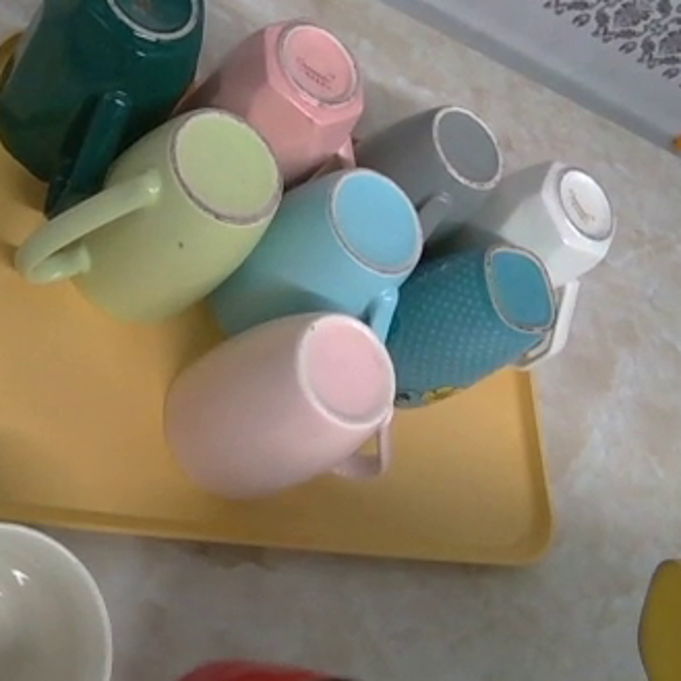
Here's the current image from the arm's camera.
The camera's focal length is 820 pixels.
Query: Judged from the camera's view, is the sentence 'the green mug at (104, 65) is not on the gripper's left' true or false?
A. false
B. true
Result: A
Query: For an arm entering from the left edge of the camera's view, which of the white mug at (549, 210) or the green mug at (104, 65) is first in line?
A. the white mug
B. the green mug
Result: B
